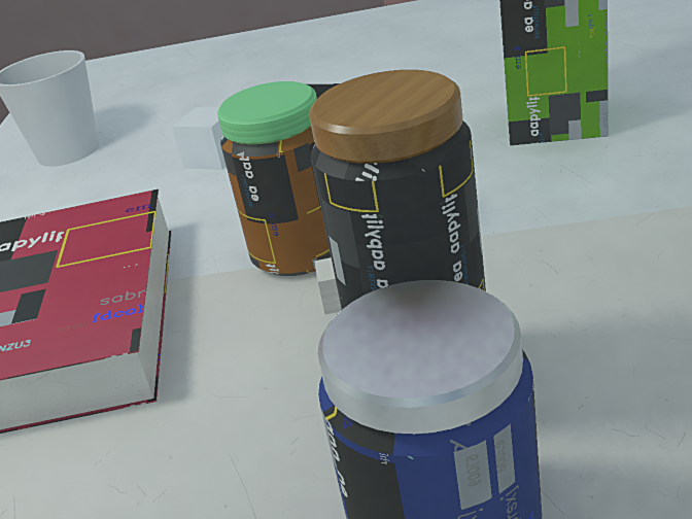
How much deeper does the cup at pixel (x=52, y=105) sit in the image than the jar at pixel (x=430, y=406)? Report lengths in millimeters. 428 mm
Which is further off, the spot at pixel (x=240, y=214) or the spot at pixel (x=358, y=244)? The spot at pixel (x=240, y=214)
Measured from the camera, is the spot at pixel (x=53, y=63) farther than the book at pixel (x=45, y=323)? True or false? True
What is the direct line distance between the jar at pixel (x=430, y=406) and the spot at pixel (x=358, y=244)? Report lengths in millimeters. 97 mm
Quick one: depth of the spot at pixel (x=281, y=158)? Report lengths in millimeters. 477 mm
